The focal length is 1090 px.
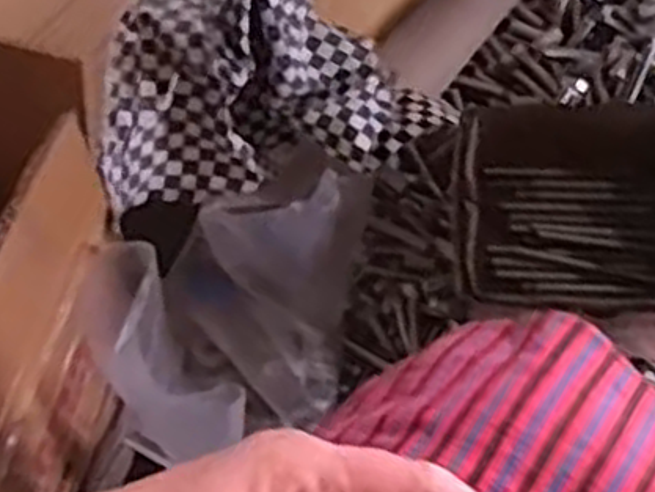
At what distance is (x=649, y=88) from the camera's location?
753 mm

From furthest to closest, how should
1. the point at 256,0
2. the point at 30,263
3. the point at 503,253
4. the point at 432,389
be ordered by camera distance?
1. the point at 503,253
2. the point at 256,0
3. the point at 30,263
4. the point at 432,389

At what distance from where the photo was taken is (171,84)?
64.1 centimetres

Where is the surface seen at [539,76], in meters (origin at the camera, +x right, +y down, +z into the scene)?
(0.152, -0.122, 0.784)

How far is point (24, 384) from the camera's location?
0.59m

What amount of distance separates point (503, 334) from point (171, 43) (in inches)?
11.98

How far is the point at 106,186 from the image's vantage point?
0.65 meters

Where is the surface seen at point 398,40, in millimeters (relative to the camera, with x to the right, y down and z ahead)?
(51, -151, 794)

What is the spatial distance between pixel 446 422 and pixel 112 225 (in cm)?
33.4

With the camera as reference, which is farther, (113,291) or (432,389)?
(113,291)

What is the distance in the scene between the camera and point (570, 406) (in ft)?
1.23

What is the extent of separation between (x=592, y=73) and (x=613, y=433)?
45.5cm

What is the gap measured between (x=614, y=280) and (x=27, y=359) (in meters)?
0.36

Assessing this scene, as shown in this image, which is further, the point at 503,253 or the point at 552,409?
the point at 503,253

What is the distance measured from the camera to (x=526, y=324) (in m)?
0.42

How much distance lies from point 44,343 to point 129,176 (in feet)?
0.40

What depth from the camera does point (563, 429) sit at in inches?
14.45

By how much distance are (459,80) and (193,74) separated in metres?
0.23

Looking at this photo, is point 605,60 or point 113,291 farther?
point 605,60

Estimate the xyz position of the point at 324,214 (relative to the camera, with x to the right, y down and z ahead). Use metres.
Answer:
(-0.002, -0.019, 0.639)

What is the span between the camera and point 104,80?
2.125 ft

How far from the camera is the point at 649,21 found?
30.77 inches

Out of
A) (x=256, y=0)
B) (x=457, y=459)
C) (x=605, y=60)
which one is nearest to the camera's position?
(x=457, y=459)
